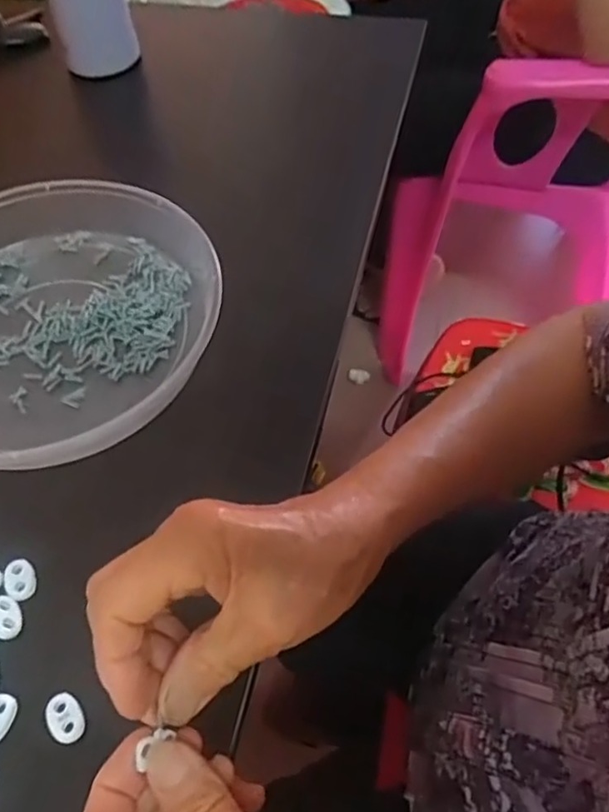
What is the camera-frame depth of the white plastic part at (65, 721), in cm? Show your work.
Edges: (65, 691), (65, 744)
Actual span parallel to the image plane ~ 2.5 cm
Span in pixels = 744 - 691 = 53 px
Focal length ~ 640 px
Distance from the camera = focal length * actual span / span in pixels = 640 * 2.5 / 53 = 30.2 cm
